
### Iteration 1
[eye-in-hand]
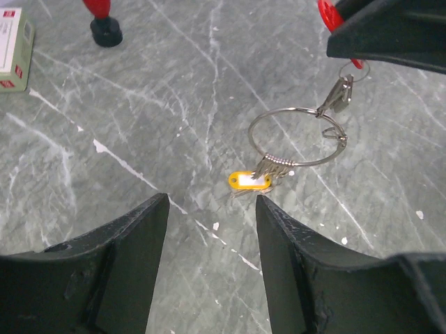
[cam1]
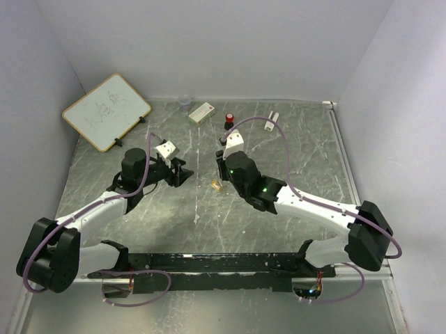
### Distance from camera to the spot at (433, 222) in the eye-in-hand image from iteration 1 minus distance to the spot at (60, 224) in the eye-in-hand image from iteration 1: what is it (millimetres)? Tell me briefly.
43 millimetres more distance.

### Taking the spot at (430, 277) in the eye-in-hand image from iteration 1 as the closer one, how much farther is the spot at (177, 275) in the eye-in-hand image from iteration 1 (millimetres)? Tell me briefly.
Around 233 millimetres deeper.


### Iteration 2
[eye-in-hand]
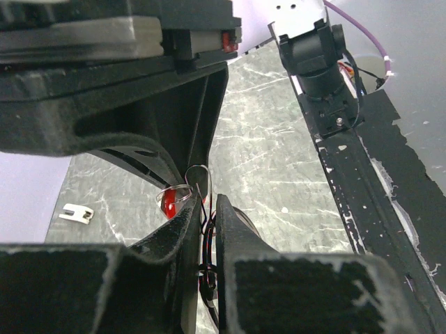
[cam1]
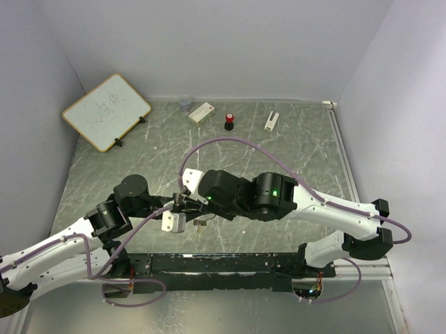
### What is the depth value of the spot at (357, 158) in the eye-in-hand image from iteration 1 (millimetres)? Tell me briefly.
Close to 347 millimetres.

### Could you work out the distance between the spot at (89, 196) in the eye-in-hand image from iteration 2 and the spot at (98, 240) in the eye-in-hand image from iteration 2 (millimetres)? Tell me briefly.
Best guess: 154 millimetres.

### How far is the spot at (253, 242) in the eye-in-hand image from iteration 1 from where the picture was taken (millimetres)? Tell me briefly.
About 286 millimetres from the camera.

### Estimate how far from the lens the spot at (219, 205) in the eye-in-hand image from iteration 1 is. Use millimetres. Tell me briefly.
The camera is 301 millimetres from the spot at (219, 205) in the eye-in-hand image from iteration 1.

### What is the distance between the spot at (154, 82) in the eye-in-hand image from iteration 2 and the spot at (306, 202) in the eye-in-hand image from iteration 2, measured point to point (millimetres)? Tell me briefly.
approx 362 millimetres

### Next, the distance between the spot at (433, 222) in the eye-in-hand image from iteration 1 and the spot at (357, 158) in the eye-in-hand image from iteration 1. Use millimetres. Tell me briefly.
Close to 111 millimetres.

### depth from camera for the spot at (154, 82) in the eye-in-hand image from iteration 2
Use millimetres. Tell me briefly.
About 79 millimetres.

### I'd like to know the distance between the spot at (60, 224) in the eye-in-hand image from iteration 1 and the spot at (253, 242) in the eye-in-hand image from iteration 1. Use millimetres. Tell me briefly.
roughly 198 millimetres

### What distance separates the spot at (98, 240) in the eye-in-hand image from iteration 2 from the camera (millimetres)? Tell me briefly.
Roughly 599 millimetres from the viewpoint.

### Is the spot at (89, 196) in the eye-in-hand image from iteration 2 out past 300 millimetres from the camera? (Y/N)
Y

